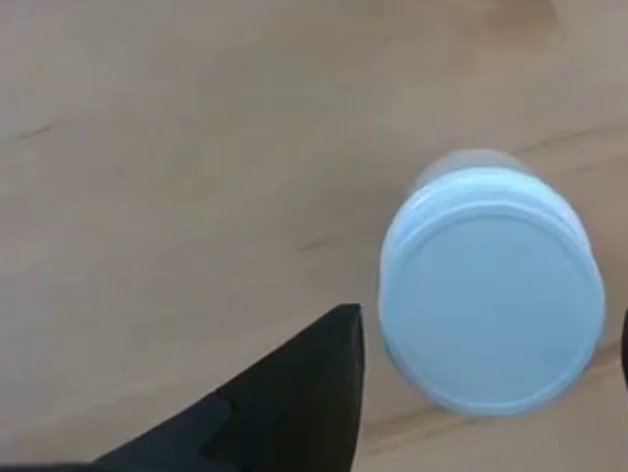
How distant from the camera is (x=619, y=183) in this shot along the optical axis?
154 mm

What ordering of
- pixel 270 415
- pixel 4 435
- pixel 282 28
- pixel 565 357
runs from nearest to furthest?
pixel 270 415, pixel 565 357, pixel 282 28, pixel 4 435

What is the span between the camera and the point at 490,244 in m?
0.095

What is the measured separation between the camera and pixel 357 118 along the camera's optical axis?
0.165 meters

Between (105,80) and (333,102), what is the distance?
59mm

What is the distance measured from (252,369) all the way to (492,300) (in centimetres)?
3.8

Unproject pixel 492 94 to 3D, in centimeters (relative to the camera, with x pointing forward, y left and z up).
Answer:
(15.6, -4.5, 3.6)

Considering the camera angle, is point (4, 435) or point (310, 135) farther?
point (4, 435)

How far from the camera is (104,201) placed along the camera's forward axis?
18.5cm

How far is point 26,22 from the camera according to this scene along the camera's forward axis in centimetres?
17.9

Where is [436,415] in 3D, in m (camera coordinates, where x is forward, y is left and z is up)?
(0.177, -0.034, -0.050)

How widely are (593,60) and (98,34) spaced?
126 mm

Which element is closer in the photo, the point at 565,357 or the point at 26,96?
the point at 565,357

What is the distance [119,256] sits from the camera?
187 mm

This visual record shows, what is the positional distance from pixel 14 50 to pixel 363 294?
11.0cm

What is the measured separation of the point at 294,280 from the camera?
17.8 cm

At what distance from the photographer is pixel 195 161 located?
177mm

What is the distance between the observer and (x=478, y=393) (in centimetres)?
9.9

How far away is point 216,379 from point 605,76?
0.133 meters

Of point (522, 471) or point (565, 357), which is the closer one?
point (565, 357)

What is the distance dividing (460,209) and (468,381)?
0.028m

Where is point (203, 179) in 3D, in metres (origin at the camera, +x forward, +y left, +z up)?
(0.177, 0.028, 0.015)

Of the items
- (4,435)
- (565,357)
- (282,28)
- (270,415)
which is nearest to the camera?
(270,415)
